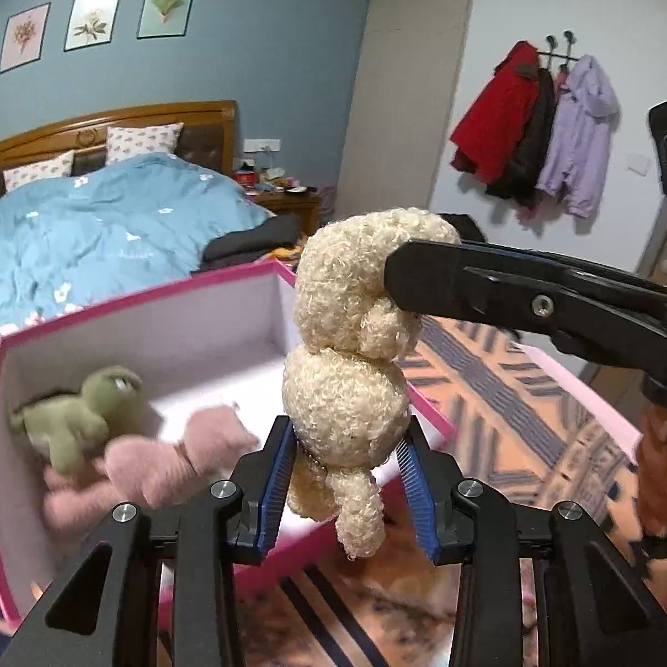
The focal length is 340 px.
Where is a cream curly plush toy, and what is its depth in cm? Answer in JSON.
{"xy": [351, 347], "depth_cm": 10.0}
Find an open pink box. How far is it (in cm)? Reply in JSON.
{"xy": [213, 303], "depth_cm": 30.2}
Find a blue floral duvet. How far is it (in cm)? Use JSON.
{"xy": [86, 237], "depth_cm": 71.8}
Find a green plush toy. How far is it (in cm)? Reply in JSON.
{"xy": [81, 419], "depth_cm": 18.4}
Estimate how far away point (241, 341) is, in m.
0.351
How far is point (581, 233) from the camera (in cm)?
111.2
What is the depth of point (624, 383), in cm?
102.2
